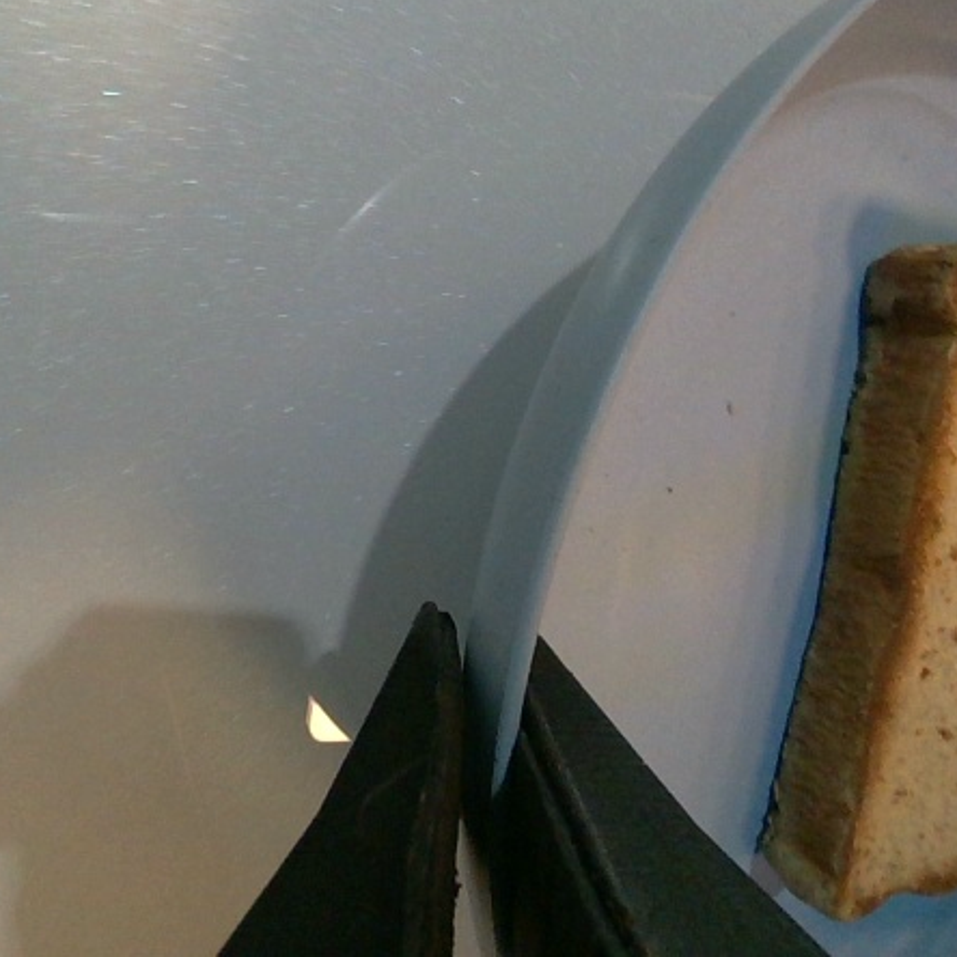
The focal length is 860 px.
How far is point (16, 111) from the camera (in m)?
0.14
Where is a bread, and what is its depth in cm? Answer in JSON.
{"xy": [930, 768], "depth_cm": 14.4}
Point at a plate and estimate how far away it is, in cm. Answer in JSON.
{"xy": [914, 115], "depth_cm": 13.1}
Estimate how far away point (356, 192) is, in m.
0.16
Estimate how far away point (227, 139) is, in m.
0.15
